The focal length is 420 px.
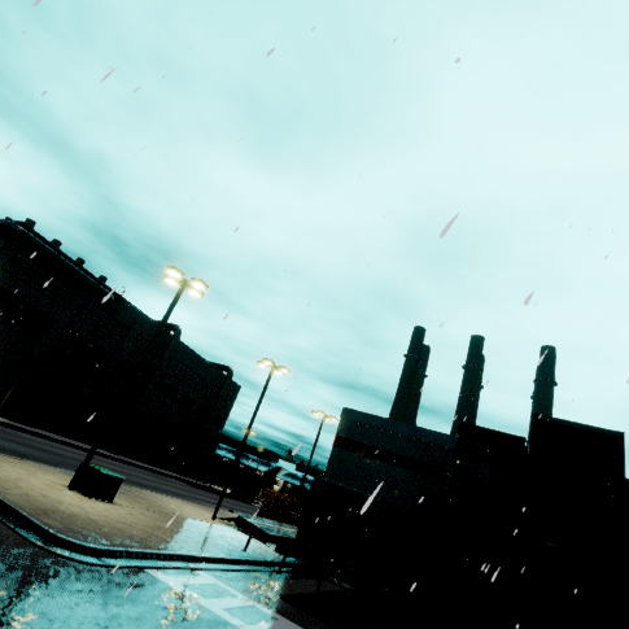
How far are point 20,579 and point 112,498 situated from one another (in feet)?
33.8

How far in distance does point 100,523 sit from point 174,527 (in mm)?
5247

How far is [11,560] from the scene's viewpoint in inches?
336

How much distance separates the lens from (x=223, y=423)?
215 ft

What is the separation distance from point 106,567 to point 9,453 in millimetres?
14957

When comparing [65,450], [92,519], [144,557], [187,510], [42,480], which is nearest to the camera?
[144,557]

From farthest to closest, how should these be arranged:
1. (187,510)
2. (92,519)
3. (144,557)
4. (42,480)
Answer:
1. (187,510)
2. (42,480)
3. (92,519)
4. (144,557)

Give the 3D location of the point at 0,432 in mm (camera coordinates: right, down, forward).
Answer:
(-21152, 7846, 27821)

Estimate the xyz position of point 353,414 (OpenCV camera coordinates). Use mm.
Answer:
(3284, 8523, 36778)

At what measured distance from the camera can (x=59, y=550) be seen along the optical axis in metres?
10.0

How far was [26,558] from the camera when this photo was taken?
9.00 meters

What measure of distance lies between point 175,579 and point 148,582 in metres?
1.43

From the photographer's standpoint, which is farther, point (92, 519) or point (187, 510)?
point (187, 510)

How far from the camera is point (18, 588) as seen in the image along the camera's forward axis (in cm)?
756

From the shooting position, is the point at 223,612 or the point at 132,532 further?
the point at 132,532

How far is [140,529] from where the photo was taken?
580 inches

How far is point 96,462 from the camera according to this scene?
33.7m

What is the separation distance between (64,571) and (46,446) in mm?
25705

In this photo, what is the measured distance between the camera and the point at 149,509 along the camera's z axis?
19820mm

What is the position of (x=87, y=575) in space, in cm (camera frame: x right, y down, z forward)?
(-508, 577, 949)

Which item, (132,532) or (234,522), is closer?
(132,532)

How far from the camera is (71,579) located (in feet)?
29.3

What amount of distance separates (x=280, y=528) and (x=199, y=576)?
701 cm
